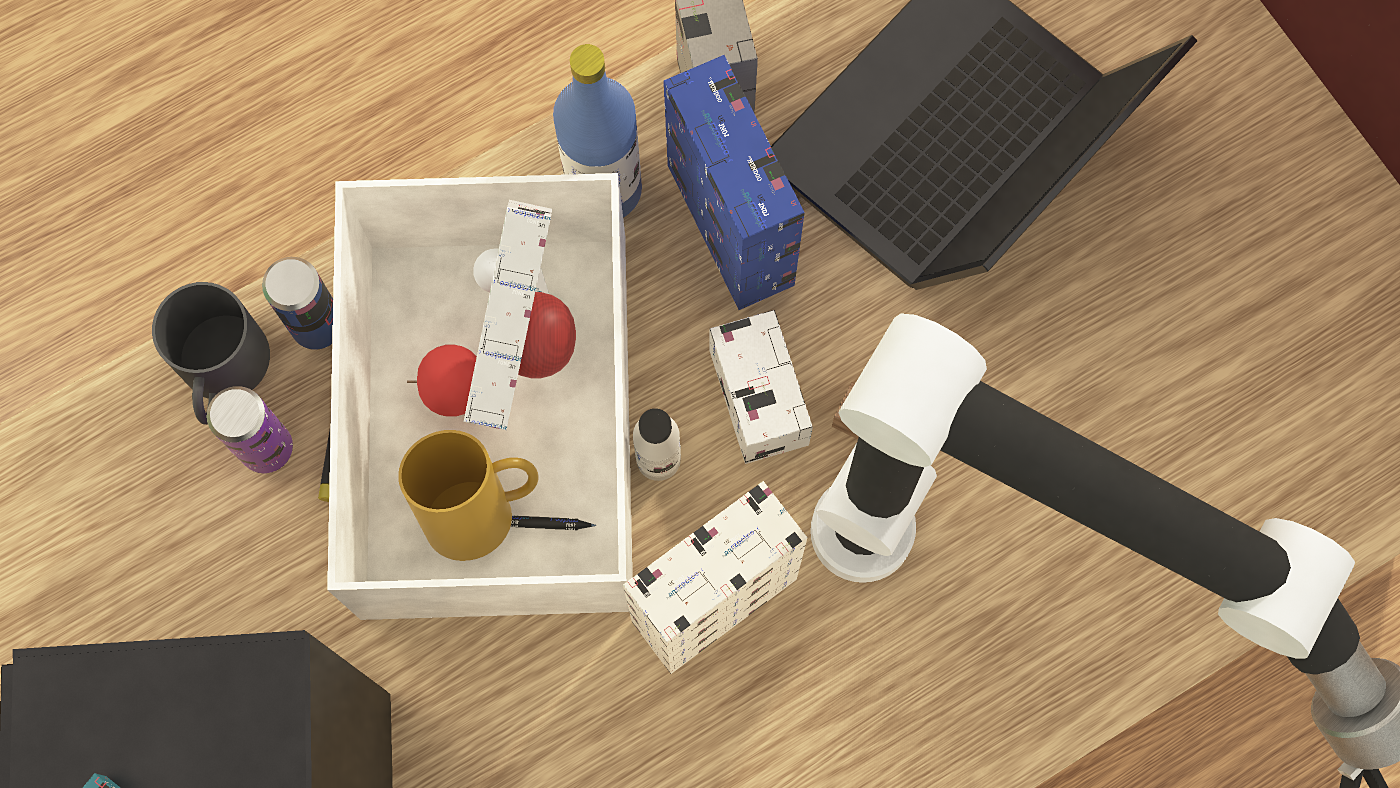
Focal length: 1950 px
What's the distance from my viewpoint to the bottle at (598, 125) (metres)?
1.76 m.
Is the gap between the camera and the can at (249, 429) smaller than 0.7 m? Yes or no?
No.
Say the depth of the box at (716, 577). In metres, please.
1.66 m.
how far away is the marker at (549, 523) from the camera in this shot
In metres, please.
1.87 m.
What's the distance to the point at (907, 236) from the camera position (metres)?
1.95 m.
